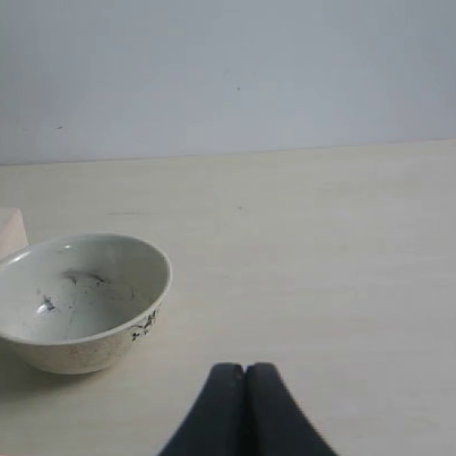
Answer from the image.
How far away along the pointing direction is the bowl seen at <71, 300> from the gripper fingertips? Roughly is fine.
11 in.

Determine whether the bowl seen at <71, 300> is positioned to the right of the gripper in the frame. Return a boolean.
False

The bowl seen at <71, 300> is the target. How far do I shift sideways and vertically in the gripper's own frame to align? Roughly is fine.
5 in to the left; 4 in down.

